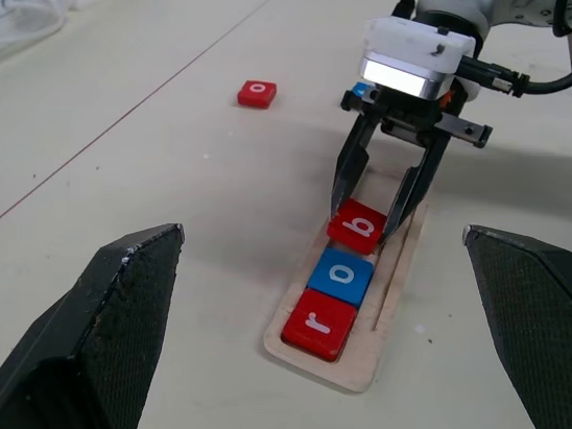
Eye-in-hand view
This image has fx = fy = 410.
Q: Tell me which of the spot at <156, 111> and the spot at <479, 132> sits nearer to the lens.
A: the spot at <479, 132>
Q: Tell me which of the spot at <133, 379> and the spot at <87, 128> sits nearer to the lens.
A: the spot at <133, 379>
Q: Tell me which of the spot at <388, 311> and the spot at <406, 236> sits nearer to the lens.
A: the spot at <388, 311>
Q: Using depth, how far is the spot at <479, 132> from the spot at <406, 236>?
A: 3.0 inches
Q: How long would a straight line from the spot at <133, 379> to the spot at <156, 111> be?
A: 12.6 inches
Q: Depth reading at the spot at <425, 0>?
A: 9.4 inches
